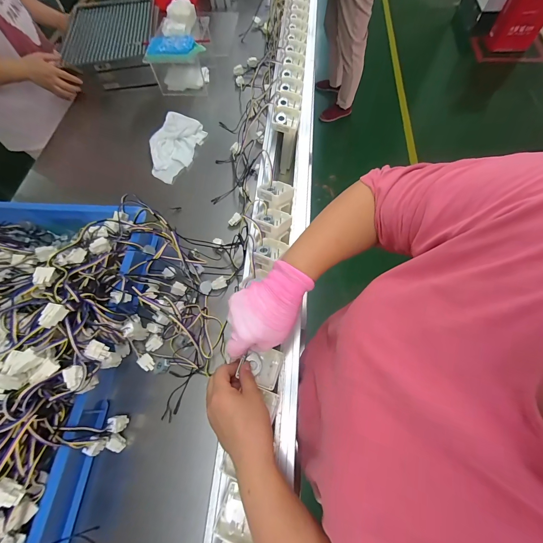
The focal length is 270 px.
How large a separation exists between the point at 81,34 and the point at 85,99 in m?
0.391

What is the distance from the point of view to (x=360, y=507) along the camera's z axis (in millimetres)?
199

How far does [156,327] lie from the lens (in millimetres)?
532

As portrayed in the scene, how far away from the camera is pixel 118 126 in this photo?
0.985 m

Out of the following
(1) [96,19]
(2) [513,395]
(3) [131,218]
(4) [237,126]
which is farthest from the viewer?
(1) [96,19]

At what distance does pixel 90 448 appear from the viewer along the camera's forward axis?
420mm

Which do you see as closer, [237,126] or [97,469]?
[97,469]

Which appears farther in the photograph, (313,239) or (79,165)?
(79,165)

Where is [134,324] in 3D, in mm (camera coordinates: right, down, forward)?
(-239, 93, 472)

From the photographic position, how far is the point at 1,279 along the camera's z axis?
47.5 cm

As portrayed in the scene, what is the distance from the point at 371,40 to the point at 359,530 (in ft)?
7.228

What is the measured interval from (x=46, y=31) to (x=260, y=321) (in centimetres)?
148.5

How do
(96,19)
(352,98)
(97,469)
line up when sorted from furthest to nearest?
1. (352,98)
2. (96,19)
3. (97,469)

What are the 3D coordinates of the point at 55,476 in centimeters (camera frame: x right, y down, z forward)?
(-31.3, 29.6, 39.1)

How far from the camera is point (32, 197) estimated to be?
103.4cm

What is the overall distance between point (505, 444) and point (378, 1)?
2036mm

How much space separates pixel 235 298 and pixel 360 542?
233 mm

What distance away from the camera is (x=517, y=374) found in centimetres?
16.4

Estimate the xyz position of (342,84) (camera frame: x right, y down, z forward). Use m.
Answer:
(0.479, -1.258, 1.816)

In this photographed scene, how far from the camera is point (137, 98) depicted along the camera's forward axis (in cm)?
92.2

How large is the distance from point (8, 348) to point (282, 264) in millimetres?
392

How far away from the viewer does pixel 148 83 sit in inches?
36.00

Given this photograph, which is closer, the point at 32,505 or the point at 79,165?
the point at 32,505
